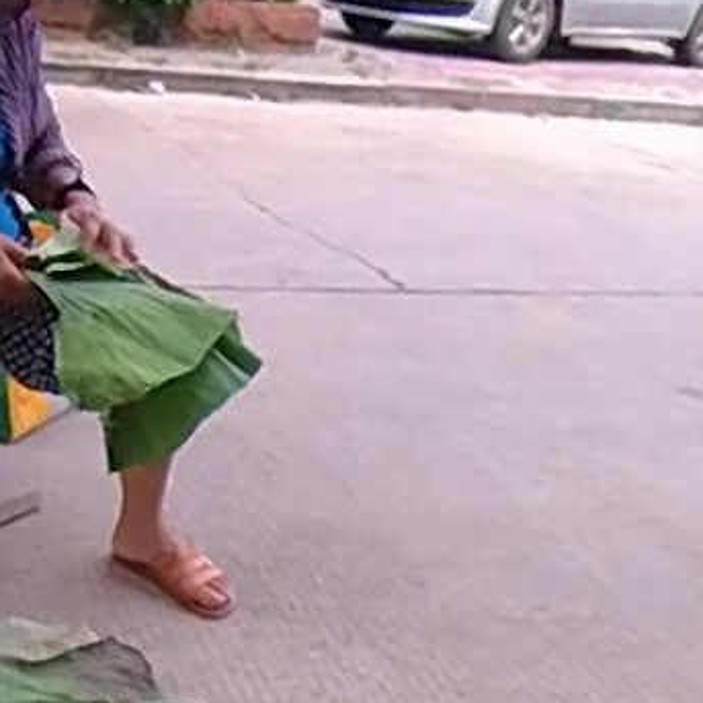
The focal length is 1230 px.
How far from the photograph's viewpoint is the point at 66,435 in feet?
7.540

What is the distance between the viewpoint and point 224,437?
238.9cm

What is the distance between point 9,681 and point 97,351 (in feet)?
1.391

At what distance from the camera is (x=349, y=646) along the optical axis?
5.826 ft

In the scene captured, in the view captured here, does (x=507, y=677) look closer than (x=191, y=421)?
No

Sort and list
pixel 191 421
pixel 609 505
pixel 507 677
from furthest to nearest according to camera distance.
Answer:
pixel 609 505, pixel 507 677, pixel 191 421

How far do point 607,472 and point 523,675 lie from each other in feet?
2.880

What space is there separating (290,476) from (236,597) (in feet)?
1.589

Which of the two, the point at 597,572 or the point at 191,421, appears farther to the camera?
the point at 597,572

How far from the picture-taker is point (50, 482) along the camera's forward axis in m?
2.120

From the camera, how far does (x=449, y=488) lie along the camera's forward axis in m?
2.355

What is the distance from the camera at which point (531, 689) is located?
176.2 centimetres

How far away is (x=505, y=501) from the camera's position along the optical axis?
7.761ft

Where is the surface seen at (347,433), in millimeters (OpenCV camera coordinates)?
(-9, 169, 2532)

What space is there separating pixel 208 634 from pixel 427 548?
51.0 cm

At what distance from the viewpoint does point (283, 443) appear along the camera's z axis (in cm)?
242.4

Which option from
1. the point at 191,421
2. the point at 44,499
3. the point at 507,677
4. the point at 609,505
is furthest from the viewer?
the point at 609,505

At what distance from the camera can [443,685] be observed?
1.720m

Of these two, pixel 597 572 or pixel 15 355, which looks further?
pixel 597 572

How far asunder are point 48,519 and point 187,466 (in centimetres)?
34.1

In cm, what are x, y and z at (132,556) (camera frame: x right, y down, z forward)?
(-33.8, 31.5, 185.4)

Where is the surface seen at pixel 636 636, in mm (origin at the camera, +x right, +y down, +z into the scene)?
(452, 454, 1965)

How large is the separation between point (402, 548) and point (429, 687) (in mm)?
413
